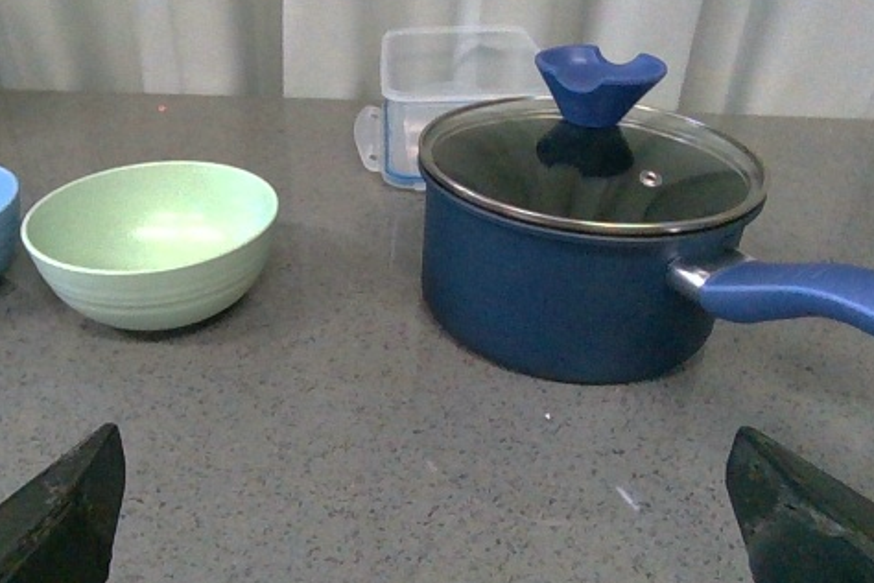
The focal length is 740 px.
How far is the blue handle near (x=594, y=91) from my fingertips (inches)?
11.0
Is the green bowl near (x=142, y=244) located at the right of the gripper, in this picture?
no
How far should I advance the hand so its fingertips are level with the green bowl (inches)?
12.4
